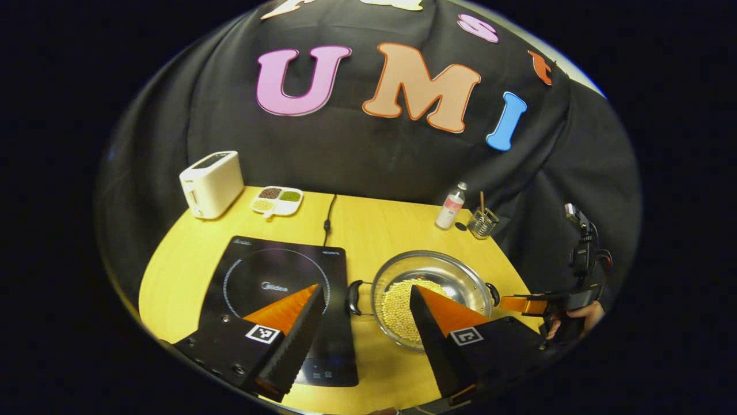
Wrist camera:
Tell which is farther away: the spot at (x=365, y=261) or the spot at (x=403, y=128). It would be the spot at (x=403, y=128).
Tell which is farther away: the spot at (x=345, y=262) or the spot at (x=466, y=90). It would be the spot at (x=466, y=90).
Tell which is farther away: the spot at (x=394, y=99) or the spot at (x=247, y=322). It would be the spot at (x=394, y=99).
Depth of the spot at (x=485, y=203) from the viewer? 31.8 inches from the camera.
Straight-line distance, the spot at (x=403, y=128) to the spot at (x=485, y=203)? Around 24.2 inches.
